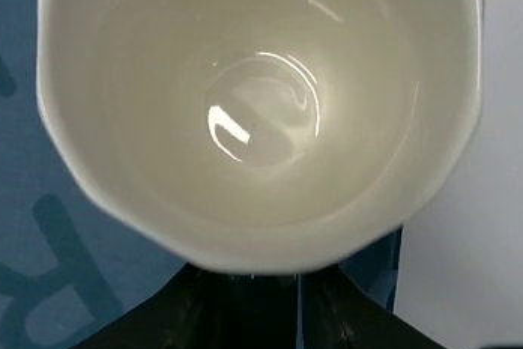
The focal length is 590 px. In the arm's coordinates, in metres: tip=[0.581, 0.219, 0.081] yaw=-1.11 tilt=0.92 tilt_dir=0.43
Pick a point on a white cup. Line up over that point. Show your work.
White cup: pixel (260, 3)
Where the gripper would land: (260, 258)
Error right in the picture ~ -0.001 m
Error up in the picture ~ 0.057 m
Picture right, in the arm's axes = (cos(yaw), sin(yaw)) = (cos(-1.11), sin(-1.11)) = (0.445, -0.896)
Picture up, in the arm's axes = (-sin(yaw), cos(yaw)) = (0.896, 0.445)
Move = error right * picture right + error up * picture up = -0.001 * (0.445, -0.896) + 0.057 * (0.896, 0.445) = (0.051, 0.026) m
Target = tip + move = (0.581, 0.219) + (0.051, 0.026) = (0.632, 0.245) m
Distance to move = sqrt(0.051**2 + 0.026**2) = 0.057 m
Lined up before moving (within 0.02 m)? 0.057 >= 0.02, so no
